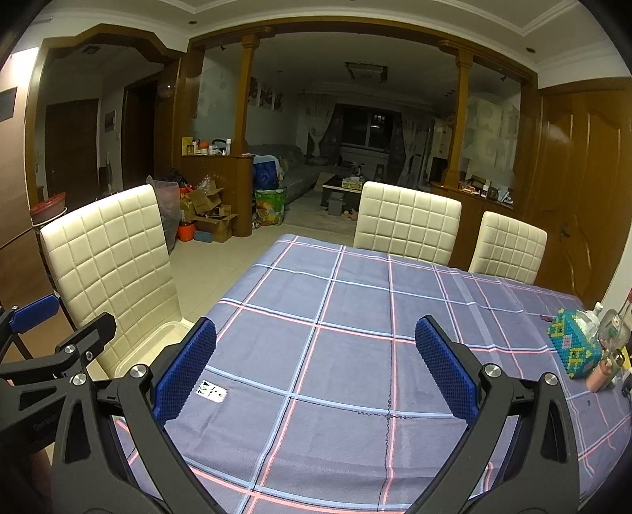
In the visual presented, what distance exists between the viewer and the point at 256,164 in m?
2.721

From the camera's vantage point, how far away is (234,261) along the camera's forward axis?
2.104 m

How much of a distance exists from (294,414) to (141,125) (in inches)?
153.85

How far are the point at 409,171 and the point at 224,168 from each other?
13.980 feet

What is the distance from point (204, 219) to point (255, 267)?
6.406 ft

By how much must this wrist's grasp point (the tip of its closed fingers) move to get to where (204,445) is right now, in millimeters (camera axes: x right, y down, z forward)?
(-141, 205, 83)

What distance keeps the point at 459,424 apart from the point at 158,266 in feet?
2.735

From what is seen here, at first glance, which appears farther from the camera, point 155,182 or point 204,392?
point 155,182

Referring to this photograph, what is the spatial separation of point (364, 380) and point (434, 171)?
463.7cm

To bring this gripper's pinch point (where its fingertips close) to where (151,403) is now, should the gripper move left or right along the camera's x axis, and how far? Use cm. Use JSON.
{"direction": "left", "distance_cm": 5.5}

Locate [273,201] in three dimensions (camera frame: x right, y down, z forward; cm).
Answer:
(-48.5, -60.8, 278.8)

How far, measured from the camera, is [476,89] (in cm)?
188.4

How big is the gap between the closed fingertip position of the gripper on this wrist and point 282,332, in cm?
32.0

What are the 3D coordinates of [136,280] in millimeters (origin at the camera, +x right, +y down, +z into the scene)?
(-521, 80, 567)

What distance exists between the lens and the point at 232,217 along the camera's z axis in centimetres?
237.5

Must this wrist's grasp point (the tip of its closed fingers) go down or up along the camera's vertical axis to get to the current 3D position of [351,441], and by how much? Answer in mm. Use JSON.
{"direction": "down", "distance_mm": 210}

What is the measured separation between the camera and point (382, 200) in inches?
33.09

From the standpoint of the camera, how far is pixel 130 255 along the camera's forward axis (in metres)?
0.540

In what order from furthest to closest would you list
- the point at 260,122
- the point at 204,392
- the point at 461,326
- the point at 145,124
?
the point at 260,122 > the point at 145,124 > the point at 461,326 > the point at 204,392

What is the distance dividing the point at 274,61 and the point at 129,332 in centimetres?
416.0

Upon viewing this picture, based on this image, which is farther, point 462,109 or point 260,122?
point 260,122

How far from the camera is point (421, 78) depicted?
2929mm

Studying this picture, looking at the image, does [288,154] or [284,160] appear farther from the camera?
[288,154]

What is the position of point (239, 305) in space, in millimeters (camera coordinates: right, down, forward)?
(-154, 107, 473)

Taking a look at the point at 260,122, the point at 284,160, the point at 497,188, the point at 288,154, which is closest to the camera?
the point at 497,188

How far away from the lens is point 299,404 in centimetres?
29.6

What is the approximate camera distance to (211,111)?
228.0 centimetres
